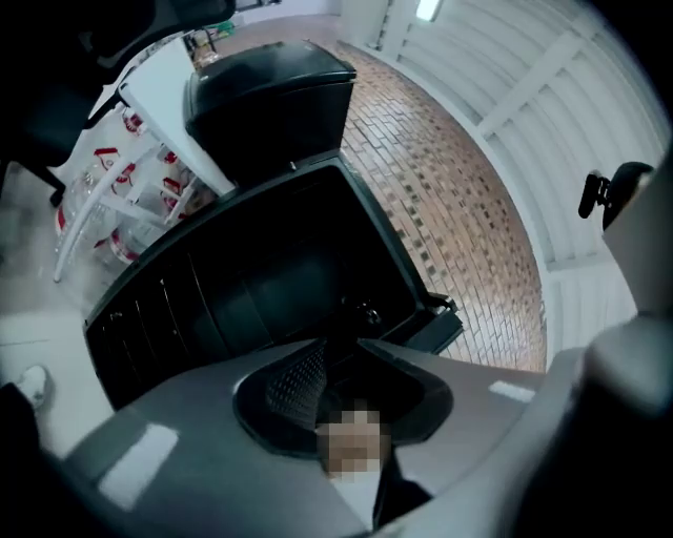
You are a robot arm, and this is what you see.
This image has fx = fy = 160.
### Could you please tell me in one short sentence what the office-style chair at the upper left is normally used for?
It is normally used for sitting on.

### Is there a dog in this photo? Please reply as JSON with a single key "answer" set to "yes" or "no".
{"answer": "no"}

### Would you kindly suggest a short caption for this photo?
Wide-angle view of an open black container

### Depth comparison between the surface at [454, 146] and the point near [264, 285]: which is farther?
The surface at [454, 146], it's more distant.

